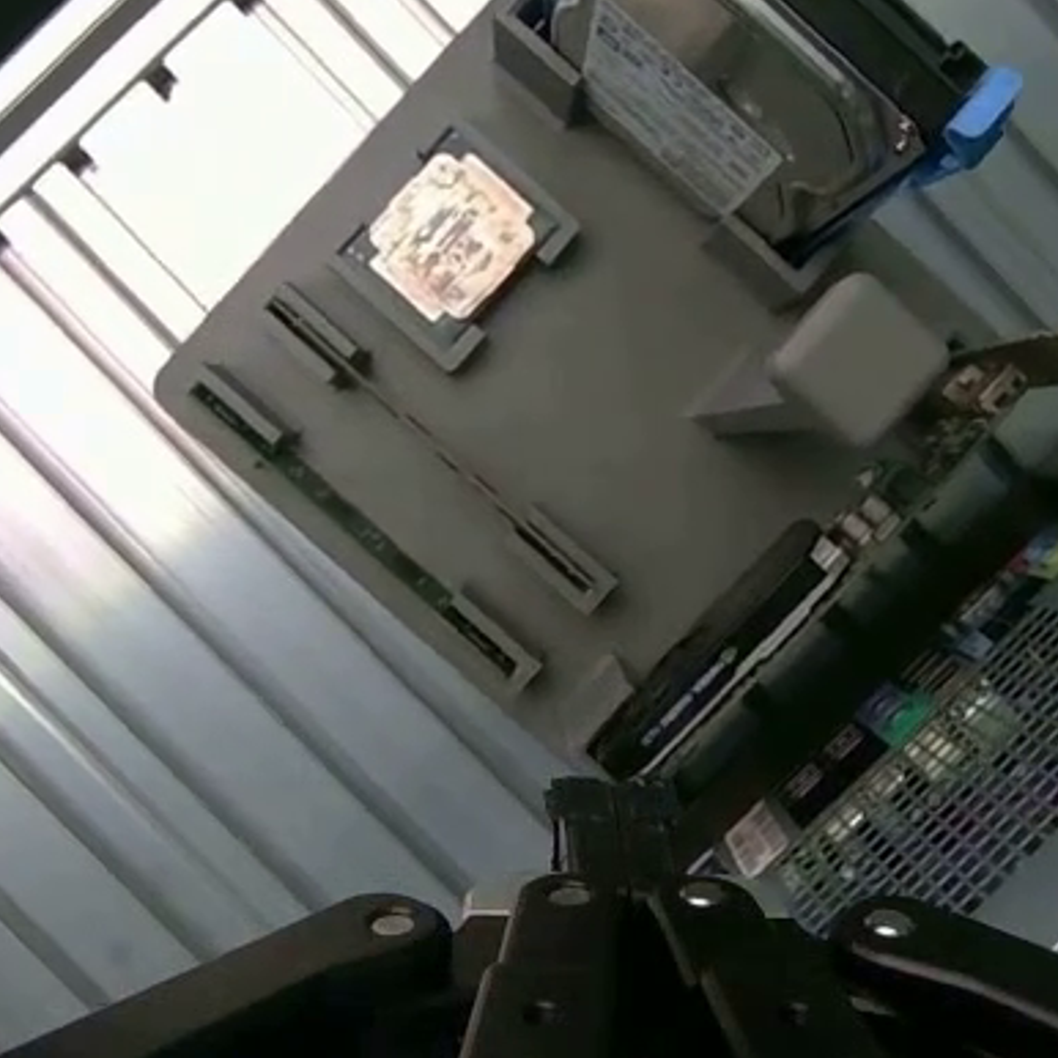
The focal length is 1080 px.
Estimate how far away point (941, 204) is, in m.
0.37
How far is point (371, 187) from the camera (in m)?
0.36
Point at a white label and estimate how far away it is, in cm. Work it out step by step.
Position in the image: (634, 75)
Edge pixels: (590, 40), (753, 191)
Span in the image = √((753 − 590)² + (191 − 40)²) = 222 px
Real span ≈ 6.1 cm
Distance = focal length × real span ÷ span in the image = 1080 × 6.1 ÷ 222 = 29.7 cm
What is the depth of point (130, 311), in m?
0.37
